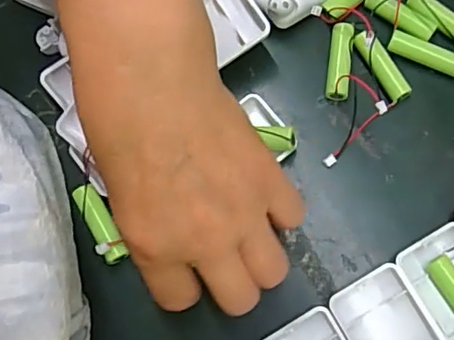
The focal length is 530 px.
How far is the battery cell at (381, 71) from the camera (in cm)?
34.1
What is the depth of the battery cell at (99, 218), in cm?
31.8
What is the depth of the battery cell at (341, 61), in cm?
34.2
